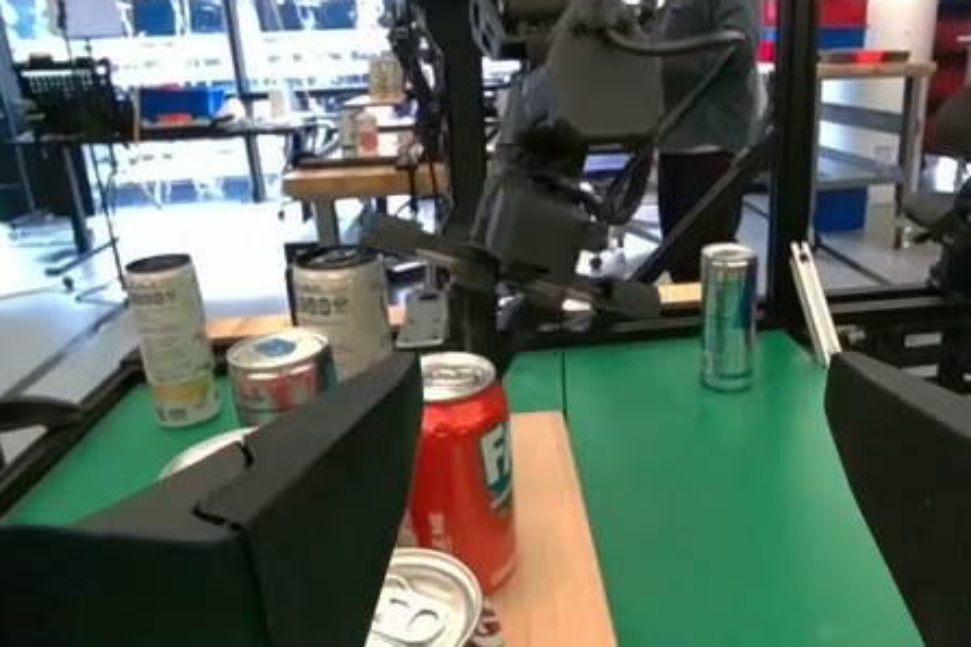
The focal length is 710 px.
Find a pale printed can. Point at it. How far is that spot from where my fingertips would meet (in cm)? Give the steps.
Where the fingertips would meet: pixel (625, 385), depth ~ 11.0 cm
Pale printed can: pixel (159, 276), depth ~ 60.9 cm
Forward = object depth - fingertip depth = 60.9 - 11.0 = 49.9 cm
Right of the fingertips ~ -36.0 cm
Down from the fingertips ~ -0.6 cm
Total distance = sqrt(forward**2 + right**2 + down**2) = sqrt(49.9**2 + (-36.0)**2 + (-0.6)**2) = 61.5 cm
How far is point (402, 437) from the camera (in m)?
0.095
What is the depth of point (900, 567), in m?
0.088
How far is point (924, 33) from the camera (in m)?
4.359
